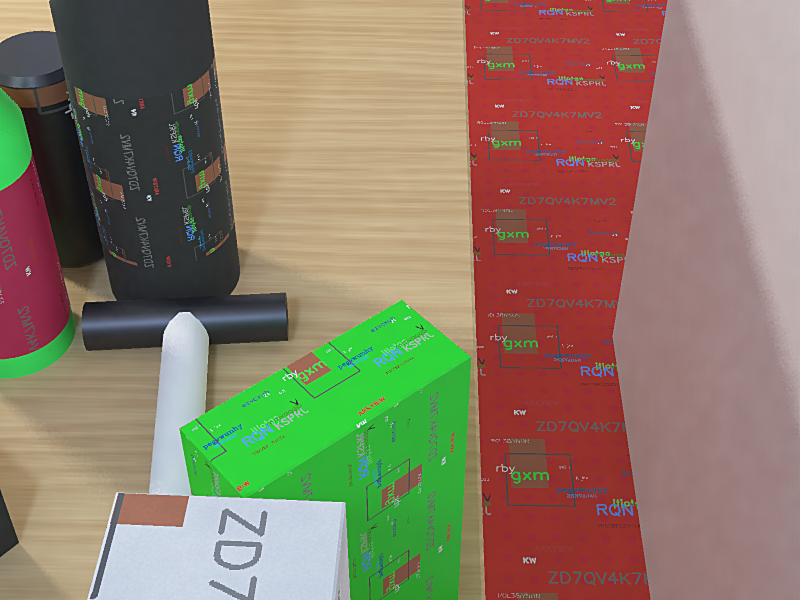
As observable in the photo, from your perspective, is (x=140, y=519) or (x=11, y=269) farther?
(x=11, y=269)

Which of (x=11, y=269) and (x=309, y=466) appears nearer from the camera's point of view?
(x=309, y=466)

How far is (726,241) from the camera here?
1.040m

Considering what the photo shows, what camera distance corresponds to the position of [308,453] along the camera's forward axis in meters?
0.431

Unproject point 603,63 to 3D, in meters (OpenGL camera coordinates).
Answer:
(0.339, 0.393, -2.103)

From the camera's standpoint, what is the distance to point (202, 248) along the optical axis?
0.692 metres

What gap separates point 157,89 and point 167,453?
6.96 inches

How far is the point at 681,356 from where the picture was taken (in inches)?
47.71

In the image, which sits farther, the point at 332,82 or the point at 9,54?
the point at 332,82

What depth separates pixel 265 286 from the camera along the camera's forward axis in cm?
73.7

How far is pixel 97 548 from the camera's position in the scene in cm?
60.5

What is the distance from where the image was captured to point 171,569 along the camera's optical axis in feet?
1.095

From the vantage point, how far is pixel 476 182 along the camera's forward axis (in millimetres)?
1873

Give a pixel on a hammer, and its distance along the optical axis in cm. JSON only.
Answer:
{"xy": [182, 356], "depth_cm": 66.1}

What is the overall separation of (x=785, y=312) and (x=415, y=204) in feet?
0.907

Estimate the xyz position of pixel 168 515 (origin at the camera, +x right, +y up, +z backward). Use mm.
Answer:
(-63, -59, -346)

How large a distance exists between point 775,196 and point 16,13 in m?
0.578

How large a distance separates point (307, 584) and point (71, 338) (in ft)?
1.341
